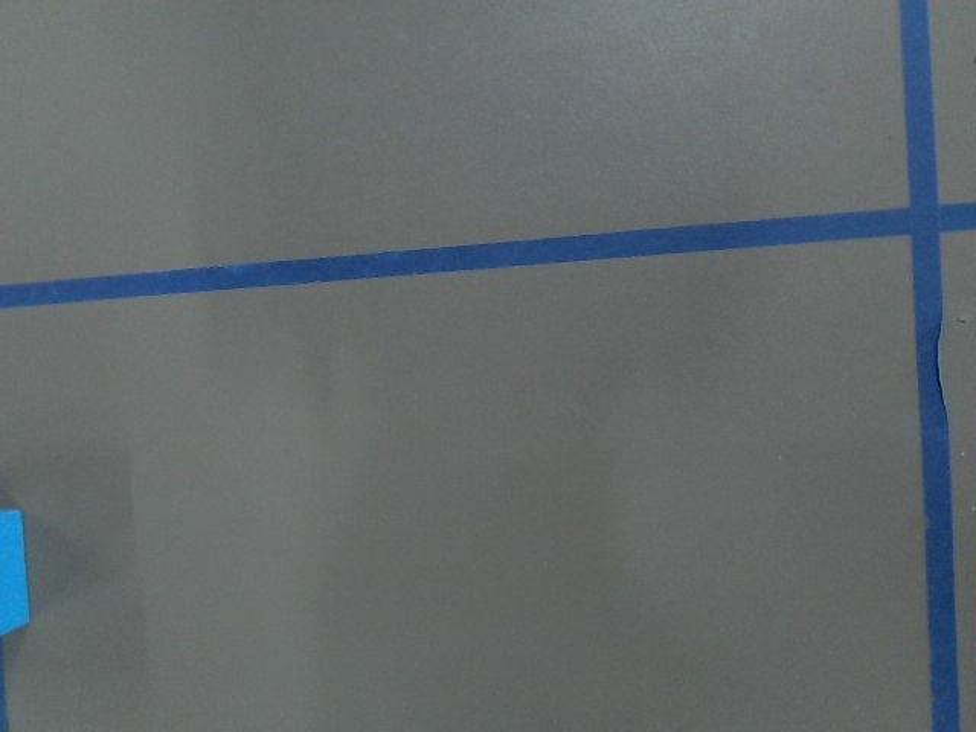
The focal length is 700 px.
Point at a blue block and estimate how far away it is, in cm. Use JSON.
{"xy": [16, 609], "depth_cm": 29.9}
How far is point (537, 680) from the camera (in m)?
0.281
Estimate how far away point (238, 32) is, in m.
0.288
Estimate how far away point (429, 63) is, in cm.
27.9
